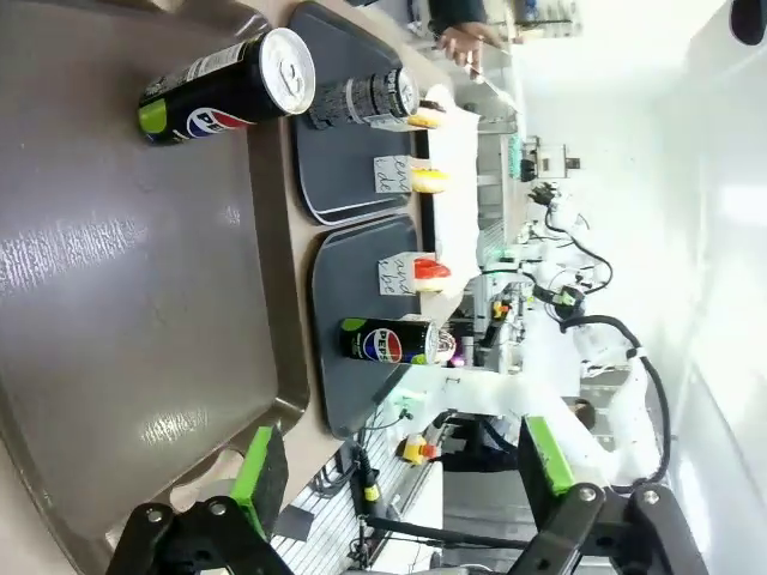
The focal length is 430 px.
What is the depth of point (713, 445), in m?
2.623
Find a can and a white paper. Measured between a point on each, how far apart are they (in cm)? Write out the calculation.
Can: pixel (257, 80), depth ≈ 19.4 cm
White paper: pixel (392, 170), depth ≈ 59.3 cm
Offset across the image ≈ 10.6 cm
Depth offset = 59.3 - 19.4 = 39.9 cm
Distance = √(offset across the image² + depth offset²) = √(10.6² + 39.9²) = 41.3 cm
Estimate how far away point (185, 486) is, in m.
0.294
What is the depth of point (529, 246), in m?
2.851
